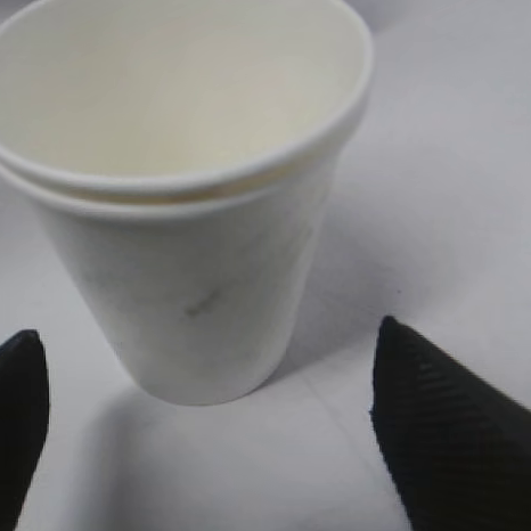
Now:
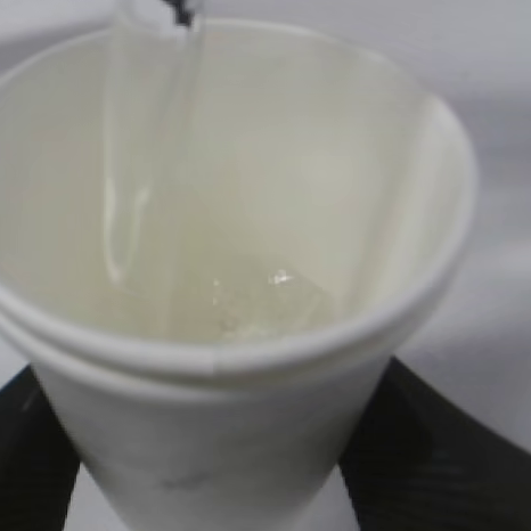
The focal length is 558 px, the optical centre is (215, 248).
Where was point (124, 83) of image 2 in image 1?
out of view
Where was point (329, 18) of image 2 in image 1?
out of view
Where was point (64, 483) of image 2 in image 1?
on the gripper
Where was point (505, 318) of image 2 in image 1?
[398, 20]
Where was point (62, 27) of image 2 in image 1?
out of view
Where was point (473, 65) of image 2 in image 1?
out of view
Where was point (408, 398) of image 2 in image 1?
on the gripper
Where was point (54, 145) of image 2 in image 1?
out of view
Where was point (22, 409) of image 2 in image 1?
on the gripper
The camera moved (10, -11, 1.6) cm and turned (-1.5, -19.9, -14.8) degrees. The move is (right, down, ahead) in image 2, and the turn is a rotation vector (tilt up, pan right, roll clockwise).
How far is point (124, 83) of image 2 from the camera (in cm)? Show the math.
Same point in image 1: out of view, so can't triangulate
Estimated depth ≈ 10.9 cm
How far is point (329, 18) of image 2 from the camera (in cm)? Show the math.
Same point in image 1: out of view, so can't triangulate
Estimated depth ≈ 40.9 cm
